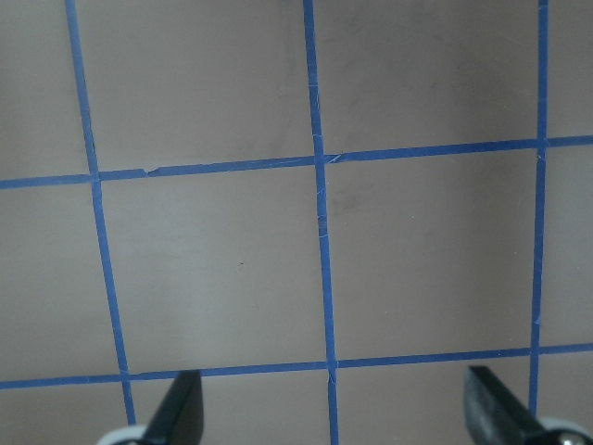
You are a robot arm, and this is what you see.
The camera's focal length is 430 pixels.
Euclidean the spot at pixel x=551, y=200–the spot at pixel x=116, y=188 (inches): 18.8
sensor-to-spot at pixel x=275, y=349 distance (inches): 19.9
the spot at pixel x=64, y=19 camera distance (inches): 17.5
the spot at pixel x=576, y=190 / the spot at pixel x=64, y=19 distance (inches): 22.6
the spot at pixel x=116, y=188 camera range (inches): 18.7
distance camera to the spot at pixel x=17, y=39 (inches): 17.6
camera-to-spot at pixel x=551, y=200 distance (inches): 18.5
